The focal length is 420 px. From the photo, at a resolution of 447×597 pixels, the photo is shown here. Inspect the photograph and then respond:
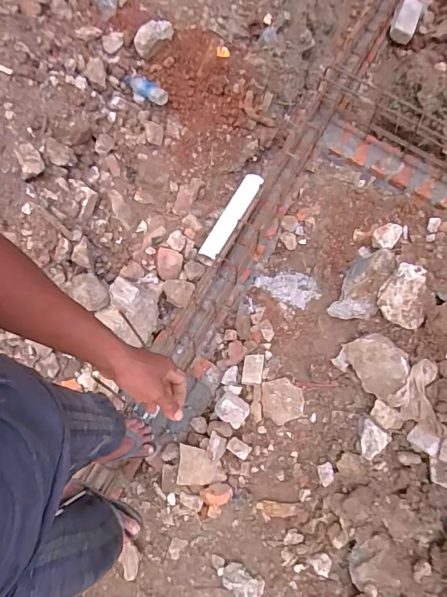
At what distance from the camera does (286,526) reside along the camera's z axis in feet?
4.063

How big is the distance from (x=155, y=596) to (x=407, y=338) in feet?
3.443

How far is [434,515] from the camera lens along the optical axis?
109.7 centimetres

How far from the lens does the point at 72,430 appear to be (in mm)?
618

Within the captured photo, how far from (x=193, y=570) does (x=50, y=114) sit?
1444 mm

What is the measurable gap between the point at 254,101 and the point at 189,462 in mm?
1303

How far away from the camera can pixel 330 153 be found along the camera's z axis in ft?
5.784

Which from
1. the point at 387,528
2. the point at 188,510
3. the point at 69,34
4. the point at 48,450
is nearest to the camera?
the point at 48,450

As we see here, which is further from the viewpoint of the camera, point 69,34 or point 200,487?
point 69,34

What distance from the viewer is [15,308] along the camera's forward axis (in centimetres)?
45.5

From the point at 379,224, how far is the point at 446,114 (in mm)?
529

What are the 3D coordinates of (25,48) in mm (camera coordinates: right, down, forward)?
(-637, -806, 1359)

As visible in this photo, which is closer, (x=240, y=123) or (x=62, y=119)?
(x=62, y=119)

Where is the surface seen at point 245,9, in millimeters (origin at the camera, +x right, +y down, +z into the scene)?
(81, -1063, 1550)

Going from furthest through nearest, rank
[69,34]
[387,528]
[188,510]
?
1. [69,34]
2. [188,510]
3. [387,528]

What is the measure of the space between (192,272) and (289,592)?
40.38 inches

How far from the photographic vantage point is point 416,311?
125.1 centimetres

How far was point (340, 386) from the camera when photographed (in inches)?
53.25

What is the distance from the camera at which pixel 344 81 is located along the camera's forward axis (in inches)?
67.06

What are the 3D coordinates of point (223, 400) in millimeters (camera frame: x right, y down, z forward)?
(-1, 345, 1428)

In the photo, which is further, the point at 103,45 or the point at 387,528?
the point at 103,45

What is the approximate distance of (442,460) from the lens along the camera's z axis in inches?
44.51

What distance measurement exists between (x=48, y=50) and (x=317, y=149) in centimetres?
103.4
